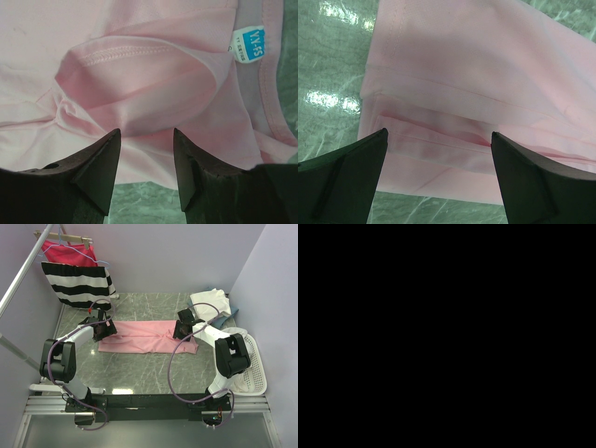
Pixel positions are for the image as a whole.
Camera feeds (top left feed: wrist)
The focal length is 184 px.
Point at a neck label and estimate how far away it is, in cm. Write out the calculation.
Pixel: (249, 43)
Edge pixels: (247, 26), (247, 63)
Size in pixels = 63 − 26 = 37 px
Real size ≈ 2.6 cm
Distance from the camera = focal length × real size ÷ size in pixels = 184 × 2.6 ÷ 37 = 12.9 cm
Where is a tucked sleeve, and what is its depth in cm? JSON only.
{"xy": [140, 79], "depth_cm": 15.7}
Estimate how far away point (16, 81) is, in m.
0.188
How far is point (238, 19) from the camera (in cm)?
13.3
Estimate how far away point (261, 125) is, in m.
0.160
